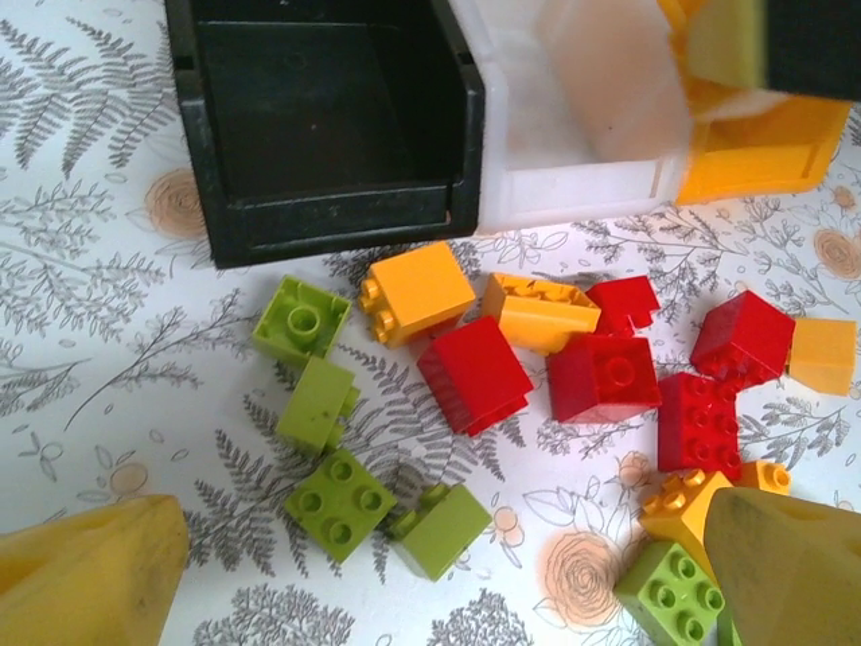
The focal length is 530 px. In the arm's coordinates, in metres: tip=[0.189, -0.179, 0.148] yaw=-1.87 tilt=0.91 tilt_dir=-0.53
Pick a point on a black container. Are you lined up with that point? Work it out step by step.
Black container: pixel (332, 113)
Going straight down, the gripper lands at: (359, 540)
Error right in the image ≈ -0.023 m
Error up in the image ≈ 0.220 m
Image right, in the arm's axes = (cos(yaw), sin(yaw)) = (cos(-1.87), sin(-1.87)) = (-0.295, -0.956)
Image up, in the arm's axes = (-sin(yaw), cos(yaw)) = (0.956, -0.295)
Move = error right × image right + error up × image up = -0.023 × (-0.295, -0.956) + 0.220 × (0.956, -0.295) = (0.217, -0.043) m
Goal = tip + move = (0.189, -0.179) + (0.217, -0.043) = (0.406, -0.222) m
Distance to move = √(0.217² + (-0.043)²) = 0.221 m
Lined up (within 0.02 m)? 0.221 ≥ 0.02, so no
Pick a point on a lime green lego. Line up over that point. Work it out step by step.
Lime green lego: pixel (339, 505)
Going straight down, the gripper lands at: (359, 540)
Error right in the image ≈ -0.008 m
Error up in the image ≈ 0.012 m
Image right, in the arm's axes = (cos(yaw), sin(yaw)) = (cos(-1.87), sin(-1.87)) = (-0.295, -0.956)
Image up, in the arm's axes = (-sin(yaw), cos(yaw)) = (0.956, -0.295)
Move = error right × image right + error up × image up = -0.008 × (-0.295, -0.956) + 0.012 × (0.956, -0.295) = (0.014, 0.004) m
Goal = tip + move = (0.189, -0.179) + (0.014, 0.004) = (0.203, -0.175) m
Distance to move = √(0.014² + 0.004²) = 0.015 m
Lined up before moving (within 0.02 m)? 0.015 < 0.02, so yes
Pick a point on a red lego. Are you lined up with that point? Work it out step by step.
Red lego: pixel (474, 373)
Going straight down, the gripper lands at: (359, 540)
Error right in the image ≈ 0.044 m
Error up in the image ≈ 0.065 m
Image right, in the arm's axes = (cos(yaw), sin(yaw)) = (cos(-1.87), sin(-1.87)) = (-0.295, -0.956)
Image up, in the arm's axes = (-sin(yaw), cos(yaw)) = (0.956, -0.295)
Move = error right × image right + error up × image up = 0.044 × (-0.295, -0.956) + 0.065 × (0.956, -0.295) = (0.049, -0.061) m
Goal = tip + move = (0.189, -0.179) + (0.049, -0.061) = (0.238, -0.240) m
Distance to move = √(0.049² + (-0.061)²) = 0.078 m
Lined up (within 0.02 m)? 0.078 ≥ 0.02, so no
